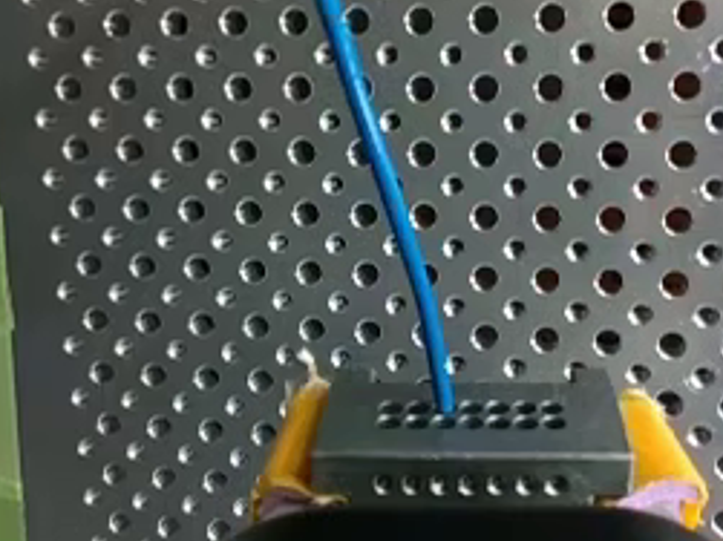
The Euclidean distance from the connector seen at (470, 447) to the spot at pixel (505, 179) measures 17.4 cm.
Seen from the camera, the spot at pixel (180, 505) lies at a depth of 33.2 cm.
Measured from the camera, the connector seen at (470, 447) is 10.8 cm away.
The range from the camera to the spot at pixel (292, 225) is 29.4 cm.
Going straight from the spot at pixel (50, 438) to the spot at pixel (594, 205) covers 22.0 cm.
